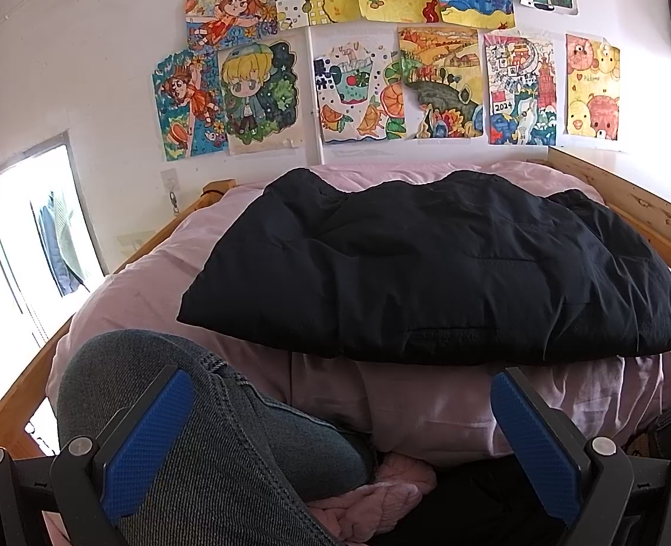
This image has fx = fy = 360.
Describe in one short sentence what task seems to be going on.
A dark garment laid out on a bed seems to be getting folded or arranged.
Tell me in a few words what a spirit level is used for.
Checking whether surfaces are level
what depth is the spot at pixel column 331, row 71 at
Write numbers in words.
nine hundred eighty-two millimetres
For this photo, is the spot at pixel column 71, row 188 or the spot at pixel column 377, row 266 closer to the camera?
the spot at pixel column 377, row 266
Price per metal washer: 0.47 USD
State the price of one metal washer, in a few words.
0.47 USD
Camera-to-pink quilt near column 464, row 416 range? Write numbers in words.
three hundred thirteen millimetres
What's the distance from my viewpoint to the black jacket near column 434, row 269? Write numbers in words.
three hundred twenty-one millimetres
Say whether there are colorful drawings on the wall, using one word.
Yes
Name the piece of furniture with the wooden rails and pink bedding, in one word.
Bed
